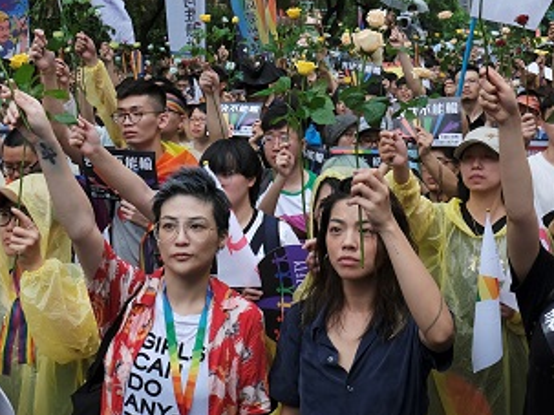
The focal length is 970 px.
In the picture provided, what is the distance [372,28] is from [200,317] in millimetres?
1979

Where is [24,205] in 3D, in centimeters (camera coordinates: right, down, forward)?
(-87, -1, 343)

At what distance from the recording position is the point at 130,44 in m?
10.6

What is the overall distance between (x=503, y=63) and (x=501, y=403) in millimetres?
3927

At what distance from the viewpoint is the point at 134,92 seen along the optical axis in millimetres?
4865

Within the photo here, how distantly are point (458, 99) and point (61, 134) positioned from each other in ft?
6.27

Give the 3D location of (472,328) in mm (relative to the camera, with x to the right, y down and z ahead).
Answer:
(711, 438, 3531)

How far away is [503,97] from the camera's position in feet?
8.96

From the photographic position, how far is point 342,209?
2.87 metres

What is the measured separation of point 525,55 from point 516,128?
642cm

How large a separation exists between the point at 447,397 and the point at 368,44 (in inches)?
52.8

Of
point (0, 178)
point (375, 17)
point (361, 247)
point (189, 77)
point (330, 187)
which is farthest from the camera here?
point (189, 77)

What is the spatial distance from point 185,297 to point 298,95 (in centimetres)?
72

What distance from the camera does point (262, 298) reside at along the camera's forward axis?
365 cm

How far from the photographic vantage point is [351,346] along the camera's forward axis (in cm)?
286

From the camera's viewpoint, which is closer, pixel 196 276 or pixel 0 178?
pixel 196 276

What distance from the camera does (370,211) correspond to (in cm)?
258

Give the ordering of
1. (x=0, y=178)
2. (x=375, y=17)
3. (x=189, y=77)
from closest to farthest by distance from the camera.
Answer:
(x=375, y=17), (x=0, y=178), (x=189, y=77)

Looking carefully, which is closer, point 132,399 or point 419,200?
point 132,399

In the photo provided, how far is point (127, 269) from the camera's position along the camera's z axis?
11.1 feet

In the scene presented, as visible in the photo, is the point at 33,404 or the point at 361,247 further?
the point at 33,404

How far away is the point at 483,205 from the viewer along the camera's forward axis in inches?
151

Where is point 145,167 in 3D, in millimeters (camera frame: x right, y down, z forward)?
(-577, -179, 4338)
